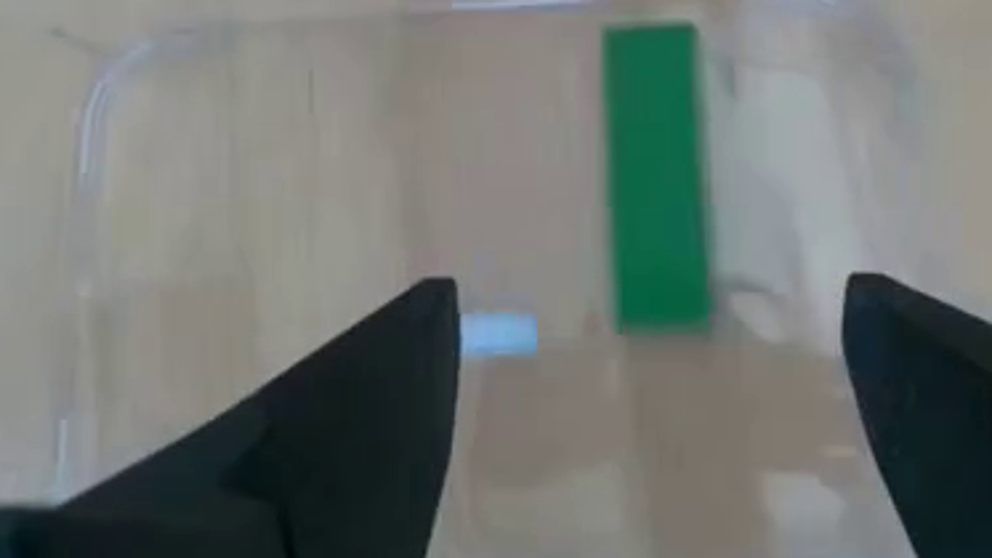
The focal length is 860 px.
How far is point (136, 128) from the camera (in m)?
0.253
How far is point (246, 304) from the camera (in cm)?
23.8
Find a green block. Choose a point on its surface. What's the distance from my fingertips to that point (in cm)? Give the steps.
Where the fingertips would meet: at (659, 316), depth ~ 10.9 cm
Green block: at (655, 176), depth ~ 23.3 cm
Ahead = object depth - fingertip depth = 23.3 - 10.9 = 12.4 cm
Right of the fingertips ~ 1.1 cm
Down from the fingertips ~ -1.7 cm
Total distance = sqrt(ahead**2 + right**2 + down**2) = sqrt(12.4**2 + 1.1**2 + (-1.7)**2) = 12.6 cm
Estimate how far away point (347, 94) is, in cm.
25.0
